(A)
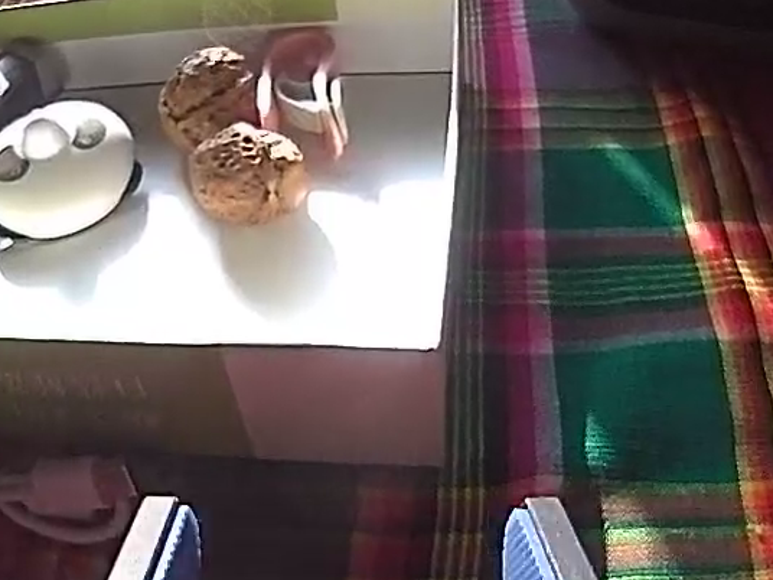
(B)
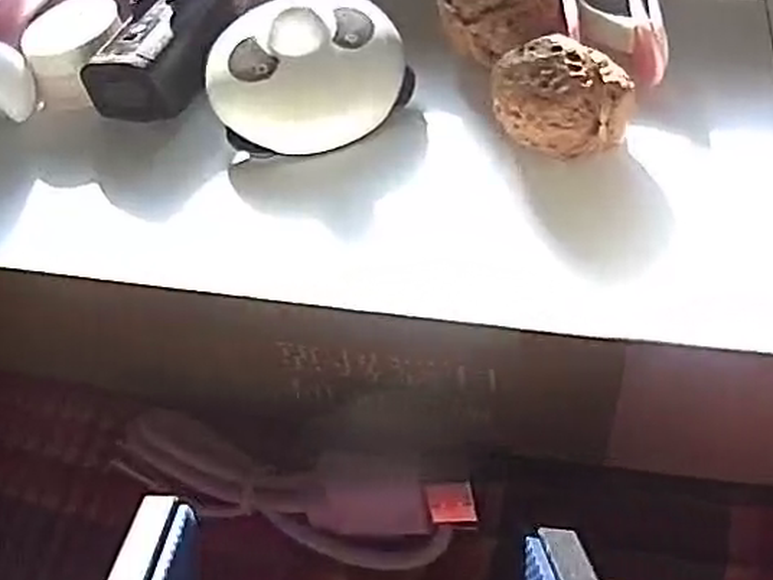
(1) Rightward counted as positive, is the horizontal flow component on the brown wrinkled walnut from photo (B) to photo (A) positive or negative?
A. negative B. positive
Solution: A
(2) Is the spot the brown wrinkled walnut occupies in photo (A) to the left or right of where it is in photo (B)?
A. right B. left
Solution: B
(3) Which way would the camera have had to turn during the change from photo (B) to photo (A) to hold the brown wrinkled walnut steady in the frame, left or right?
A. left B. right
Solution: A
